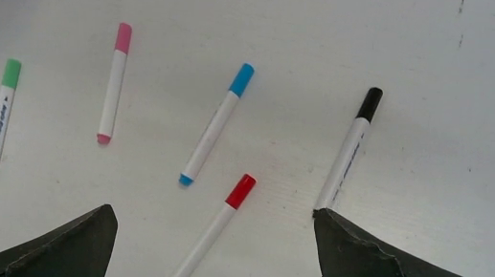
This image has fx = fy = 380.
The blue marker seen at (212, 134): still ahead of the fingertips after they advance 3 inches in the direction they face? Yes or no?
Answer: yes
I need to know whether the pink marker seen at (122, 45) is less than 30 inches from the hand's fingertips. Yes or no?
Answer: yes
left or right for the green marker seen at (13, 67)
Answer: left
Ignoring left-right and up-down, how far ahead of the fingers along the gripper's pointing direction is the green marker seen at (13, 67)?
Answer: about 9.7 inches
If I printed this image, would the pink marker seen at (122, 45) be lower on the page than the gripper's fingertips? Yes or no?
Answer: no
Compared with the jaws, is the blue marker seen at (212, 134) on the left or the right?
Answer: left
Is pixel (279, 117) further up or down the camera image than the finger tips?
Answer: up
